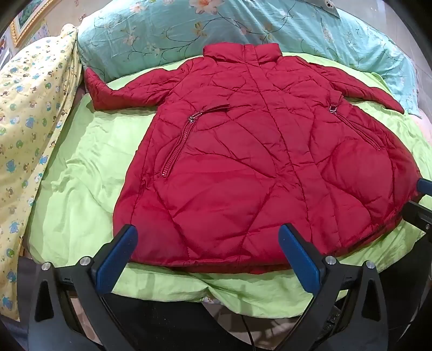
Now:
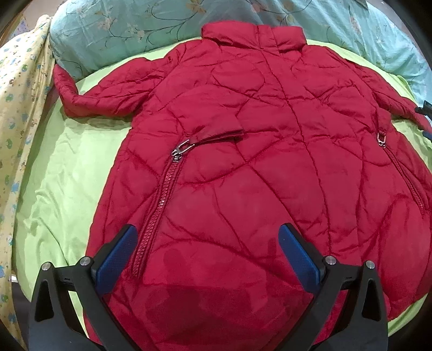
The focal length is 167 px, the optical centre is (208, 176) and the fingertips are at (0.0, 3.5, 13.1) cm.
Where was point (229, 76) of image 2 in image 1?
[223, 80]
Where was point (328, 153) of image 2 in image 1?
[285, 116]
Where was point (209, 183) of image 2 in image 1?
[211, 129]
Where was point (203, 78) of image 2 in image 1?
[206, 81]
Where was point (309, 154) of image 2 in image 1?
[271, 117]
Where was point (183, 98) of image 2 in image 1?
[193, 93]
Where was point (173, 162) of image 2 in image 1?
[189, 122]
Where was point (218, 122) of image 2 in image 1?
[215, 102]
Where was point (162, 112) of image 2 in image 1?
[180, 101]
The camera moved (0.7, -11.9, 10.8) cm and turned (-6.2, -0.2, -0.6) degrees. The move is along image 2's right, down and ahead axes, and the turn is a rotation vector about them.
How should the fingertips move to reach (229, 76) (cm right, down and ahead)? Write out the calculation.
Same point in image 1: (223, 80)
Lens distortion: too large to triangulate
Depth by eye ~ 22.8 cm
Right of the camera ~ 3.4 cm
Down from the camera ~ -15.8 cm
Offset = (right, down, depth) - fingertips = (3.4, -15.8, 22.8) - (0.0, 3.5, 13.1) = (3.4, -19.3, 9.7) cm
Between the fingers? no
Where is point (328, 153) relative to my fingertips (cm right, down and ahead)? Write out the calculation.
Same point in image 1: (285, 116)
Lens distortion: too large to triangulate
Depth by eye ~ 16.0 cm
Right of the camera ~ 14.3 cm
Down from the camera ~ -2.8 cm
Offset = (right, down, depth) - fingertips = (14.3, -2.8, 16.0) - (0.0, 3.5, 13.1) = (14.3, -6.3, 2.9) cm
Between the fingers? no
